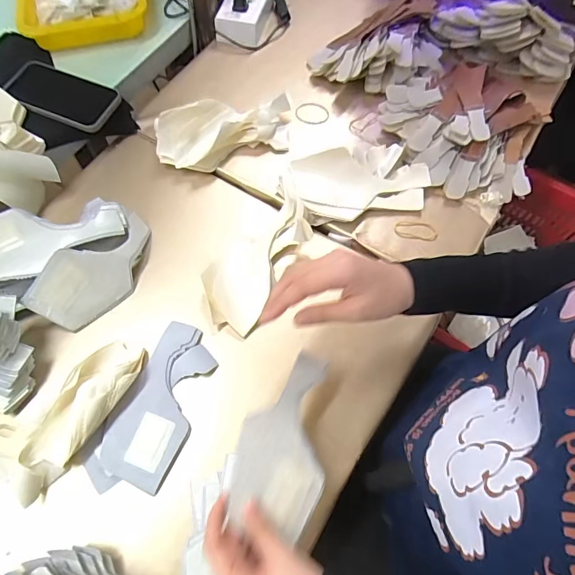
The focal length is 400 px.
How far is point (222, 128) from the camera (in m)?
0.549
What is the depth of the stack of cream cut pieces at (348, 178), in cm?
54.5
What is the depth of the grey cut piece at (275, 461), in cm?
37.5
